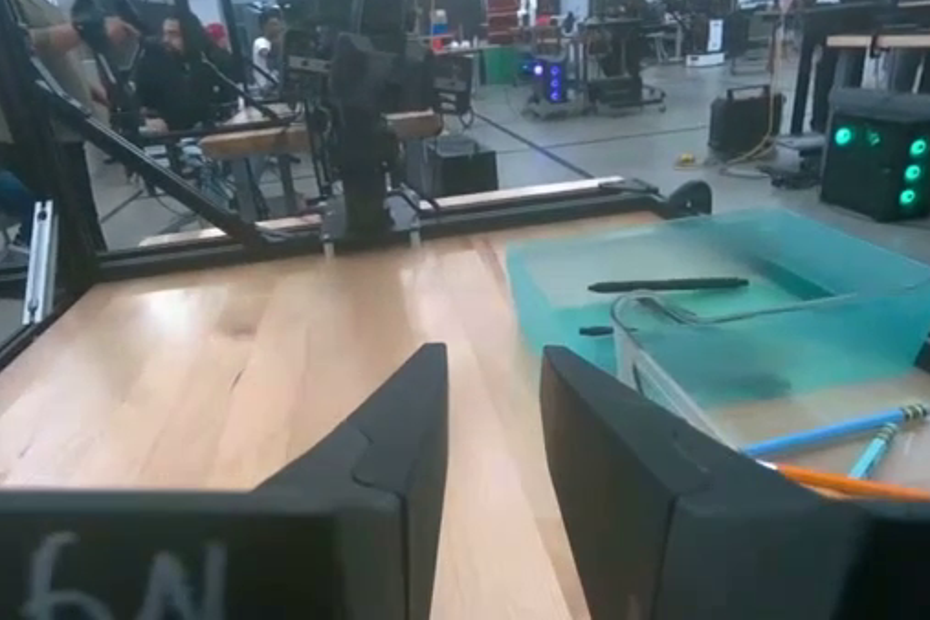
### In gripper-forward terms, how far away is the light-blue pencil at pixel (879, 446) from the tips?
Approximately 181 millimeters.

### Sideways, where's the light-blue pencil at pixel (879, 446) compared to the fingertips?
239 millimeters right.

### Which way, and how far, should the hand shift sideways to be centered on the orange pencil at pixel (833, 479)?
189 millimeters right.

